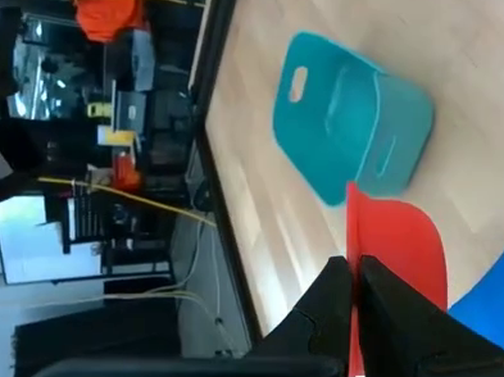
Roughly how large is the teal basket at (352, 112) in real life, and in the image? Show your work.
Physical span ≈ 12.4 cm
Opposite edges: (314, 189), (372, 62)
Apparent span = √((372 - 314)² + (189 - 62)²) = 140 px
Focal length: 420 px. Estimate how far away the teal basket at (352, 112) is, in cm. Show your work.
Distance from the camera = focal length × physical span / apparent span = 420 × 12.4 / 140 = 37.2 cm
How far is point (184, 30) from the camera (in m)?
2.369
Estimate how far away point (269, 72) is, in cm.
56.0
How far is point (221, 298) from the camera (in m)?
3.708
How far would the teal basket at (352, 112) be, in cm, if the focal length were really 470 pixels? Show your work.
Distance from the camera = focal length × physical span / apparent span = 470 × 12.4 / 140 = 41.6 cm
